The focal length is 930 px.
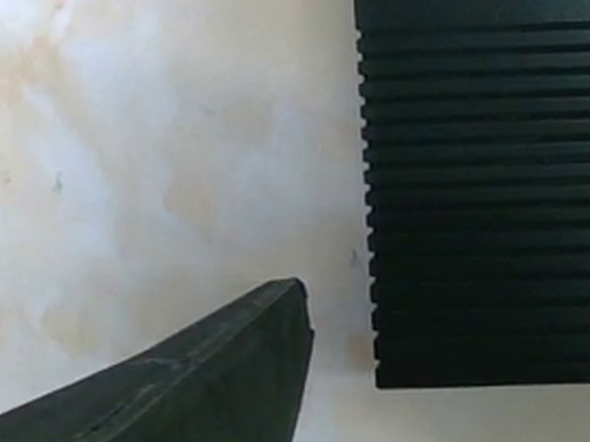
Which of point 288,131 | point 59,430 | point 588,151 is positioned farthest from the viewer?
point 288,131

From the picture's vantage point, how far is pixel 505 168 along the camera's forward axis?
0.124 meters

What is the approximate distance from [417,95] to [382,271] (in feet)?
0.082

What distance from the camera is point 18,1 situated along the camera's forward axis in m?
0.169

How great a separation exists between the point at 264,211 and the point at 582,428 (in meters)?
0.066

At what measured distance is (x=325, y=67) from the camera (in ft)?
0.513

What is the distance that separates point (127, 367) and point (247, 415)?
0.067ft

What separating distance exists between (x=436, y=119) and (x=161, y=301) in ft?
0.218

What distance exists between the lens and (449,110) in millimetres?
125

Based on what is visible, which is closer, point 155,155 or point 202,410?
point 202,410

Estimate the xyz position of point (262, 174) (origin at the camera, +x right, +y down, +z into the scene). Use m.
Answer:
(-0.005, -0.008, 0.162)

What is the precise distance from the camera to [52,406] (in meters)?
0.106

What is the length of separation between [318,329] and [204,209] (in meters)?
0.028

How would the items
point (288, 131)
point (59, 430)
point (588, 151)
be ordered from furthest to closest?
1. point (288, 131)
2. point (588, 151)
3. point (59, 430)

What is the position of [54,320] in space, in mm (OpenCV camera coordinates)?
(-39, 17, 176)

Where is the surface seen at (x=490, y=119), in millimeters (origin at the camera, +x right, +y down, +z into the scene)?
(26, -14, 124)

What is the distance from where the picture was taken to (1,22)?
17.0 centimetres

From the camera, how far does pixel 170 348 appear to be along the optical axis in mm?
122

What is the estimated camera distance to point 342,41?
0.508 feet

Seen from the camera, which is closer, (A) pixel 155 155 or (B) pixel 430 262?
(B) pixel 430 262

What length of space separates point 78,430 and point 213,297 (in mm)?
71

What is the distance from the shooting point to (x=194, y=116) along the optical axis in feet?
0.537

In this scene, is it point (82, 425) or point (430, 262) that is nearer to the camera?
point (82, 425)
